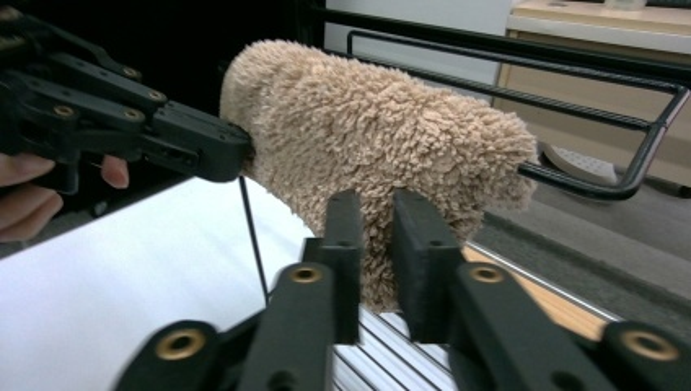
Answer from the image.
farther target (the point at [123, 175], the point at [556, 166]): the point at [556, 166]
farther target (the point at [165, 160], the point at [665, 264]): the point at [665, 264]
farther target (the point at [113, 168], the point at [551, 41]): the point at [551, 41]
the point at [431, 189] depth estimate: 10 centimeters
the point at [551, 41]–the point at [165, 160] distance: 123 centimeters
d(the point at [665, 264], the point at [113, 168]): 160 centimeters
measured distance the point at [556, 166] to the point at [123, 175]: 184 centimeters
